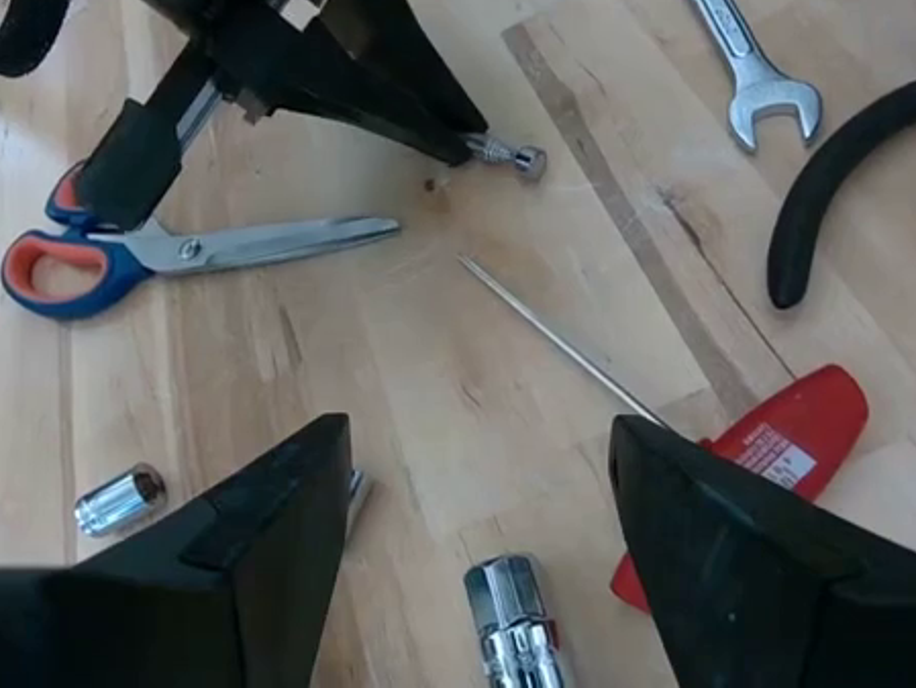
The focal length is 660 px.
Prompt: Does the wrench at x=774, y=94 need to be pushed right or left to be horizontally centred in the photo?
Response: Left.

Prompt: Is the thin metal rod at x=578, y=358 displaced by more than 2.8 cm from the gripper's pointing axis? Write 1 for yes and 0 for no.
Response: 1

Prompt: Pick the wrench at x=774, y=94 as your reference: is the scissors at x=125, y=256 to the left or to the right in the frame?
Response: Left.

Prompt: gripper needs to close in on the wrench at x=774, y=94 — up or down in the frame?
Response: Up.

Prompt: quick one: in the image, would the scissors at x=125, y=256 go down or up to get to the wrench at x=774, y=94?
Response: Up.

